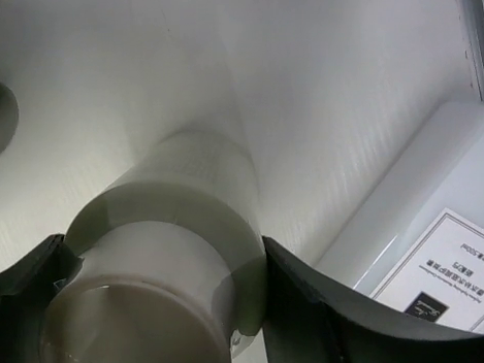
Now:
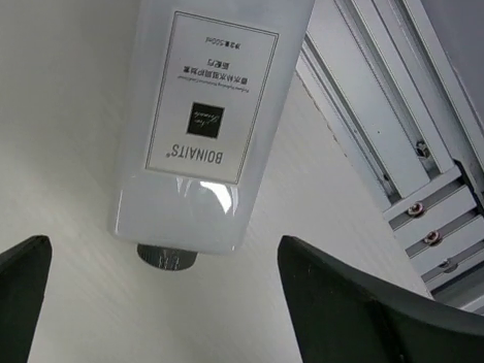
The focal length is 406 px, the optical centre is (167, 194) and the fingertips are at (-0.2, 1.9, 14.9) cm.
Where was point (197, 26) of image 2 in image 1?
[459, 232]
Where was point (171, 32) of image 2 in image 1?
[434, 226]
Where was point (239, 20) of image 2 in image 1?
out of view
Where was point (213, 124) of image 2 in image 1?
[431, 316]
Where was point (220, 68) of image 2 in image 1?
[462, 273]
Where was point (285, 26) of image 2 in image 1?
out of view
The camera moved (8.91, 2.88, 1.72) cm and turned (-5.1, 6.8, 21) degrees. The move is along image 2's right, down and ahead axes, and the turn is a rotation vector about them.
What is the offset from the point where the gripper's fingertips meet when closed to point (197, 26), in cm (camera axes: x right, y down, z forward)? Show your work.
Same point in image 1: (459, 232)
Lens distortion: small
Without the rotation = (459, 232) rotated by (5.1, -6.8, -21) degrees = (382, 103)
Parallax in x = 382 − 197 = 185 px
Pixels from centre = 382 − 167 = 215 px
Depth = (focal length × move right − pixels from centre × move ahead) / parallax = (406 × 8.91 − 215 × 1.72) / 185 = (3617.46 − 369.8) / 185 = 3247.66 / 185 = 17.6 cm
Right of the camera = (x − centre x) × depth / focal length = (197 − 167) × 17.6 / 406 = 1.3 cm
Down from the camera = (y − centre y) × depth / focal length = (26 − 194) × 17.6 / 406 = -7.3 cm
Offset = (right, down, depth) − fingertips = (1.3, -7.3, 17.6) − (-0.2, 1.9, 14.9) = (1.5, -9.2, 2.7) cm
If I closed now, would that point be between the fingertips? no
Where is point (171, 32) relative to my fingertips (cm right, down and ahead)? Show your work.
Same point in image 1: (434, 226)
Lens distortion: small
Without the rotation = (434, 226) rotated by (5.1, -6.8, -21) degrees = (360, 106)
Parallax in x = 360 − 171 = 189 px
Pixels from centre = 360 − 167 = 193 px
Depth = (focal length × move right − pixels from centre × move ahead) / parallax = (406 × 8.91 − 193 × 1.72) / 189 = (3617.46 − 331.96) / 189 = 3285.5 / 189 = 17.4 cm
Right of the camera = (x − centre x) × depth / focal length = (171 − 167) × 17.4 / 406 = 0.2 cm
Down from the camera = (y − centre y) × depth / focal length = (32 − 194) × 17.4 / 406 = -6.9 cm
Offset = (right, down, depth) − fingertips = (0.2, -6.9, 17.4) − (-0.2, 1.9, 14.9) = (0.4, -8.8, 2.5) cm
If I closed now, would that point be between the fingertips? no
